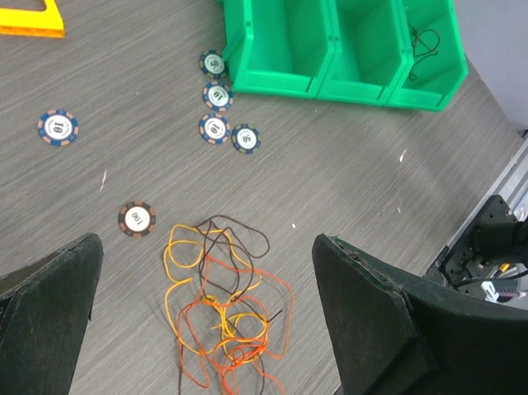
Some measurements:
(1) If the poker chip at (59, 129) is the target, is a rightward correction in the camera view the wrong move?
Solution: Yes.
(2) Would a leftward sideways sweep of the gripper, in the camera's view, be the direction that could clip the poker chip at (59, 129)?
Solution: Yes.
